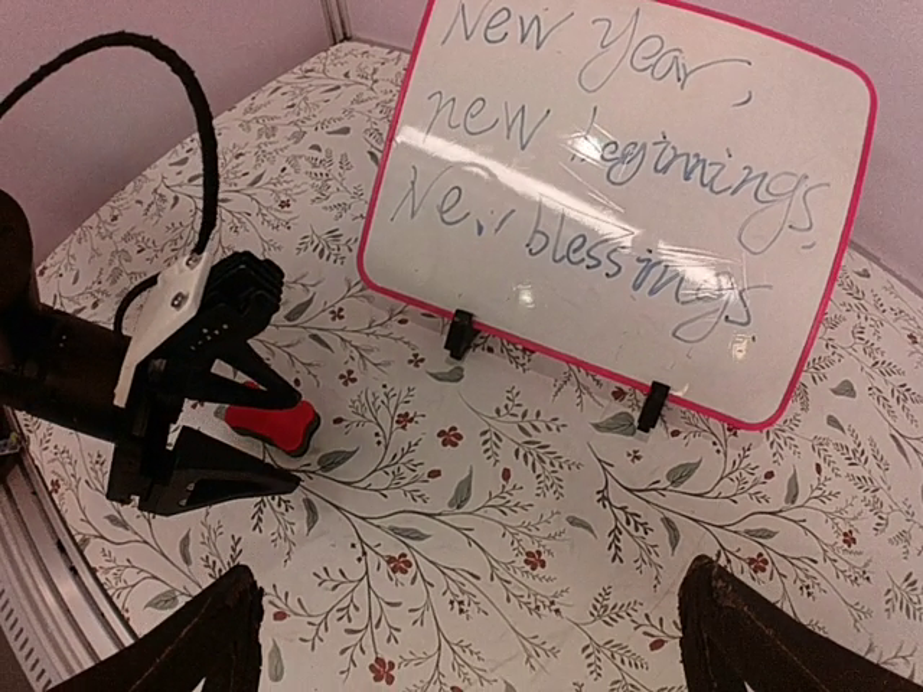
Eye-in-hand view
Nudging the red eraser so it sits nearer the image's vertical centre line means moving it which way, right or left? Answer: Right
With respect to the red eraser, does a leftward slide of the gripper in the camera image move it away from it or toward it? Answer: Toward it
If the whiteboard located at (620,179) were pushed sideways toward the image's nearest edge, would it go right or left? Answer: Right
